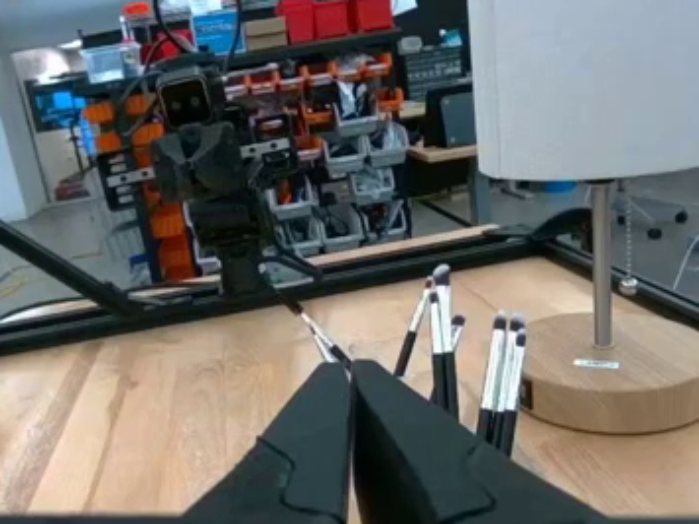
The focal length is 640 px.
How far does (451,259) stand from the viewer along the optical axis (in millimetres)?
775

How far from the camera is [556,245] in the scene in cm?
78.2

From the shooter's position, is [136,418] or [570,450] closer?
[570,450]

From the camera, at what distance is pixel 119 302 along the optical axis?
717mm

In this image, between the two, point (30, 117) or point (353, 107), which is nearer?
point (353, 107)

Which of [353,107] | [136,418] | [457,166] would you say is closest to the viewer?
[136,418]

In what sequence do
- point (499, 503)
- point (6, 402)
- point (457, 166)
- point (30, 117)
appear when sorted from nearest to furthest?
point (499, 503) → point (6, 402) → point (457, 166) → point (30, 117)

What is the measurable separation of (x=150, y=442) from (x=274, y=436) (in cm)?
45.0

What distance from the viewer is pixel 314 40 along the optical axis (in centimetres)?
209.9

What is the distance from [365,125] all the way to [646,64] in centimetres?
184.8

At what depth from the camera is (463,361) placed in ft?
1.82

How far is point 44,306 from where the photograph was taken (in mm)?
807

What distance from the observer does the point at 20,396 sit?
1.918 feet

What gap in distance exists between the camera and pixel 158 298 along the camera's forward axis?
76.0 centimetres

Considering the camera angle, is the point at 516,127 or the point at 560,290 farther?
the point at 560,290

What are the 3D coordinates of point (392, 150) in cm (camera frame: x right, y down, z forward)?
(13.8, -37.4, 218.0)

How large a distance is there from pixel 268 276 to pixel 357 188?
1475 millimetres

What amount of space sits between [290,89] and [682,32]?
1866 mm

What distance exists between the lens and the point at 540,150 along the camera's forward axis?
386 millimetres

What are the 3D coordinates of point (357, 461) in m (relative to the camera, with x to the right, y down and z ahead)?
(0.001, 0.028, 0.089)

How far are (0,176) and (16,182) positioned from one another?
114 mm

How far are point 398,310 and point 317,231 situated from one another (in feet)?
5.20

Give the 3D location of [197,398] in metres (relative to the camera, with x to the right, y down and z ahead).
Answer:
(-0.134, 0.121, 0.545)
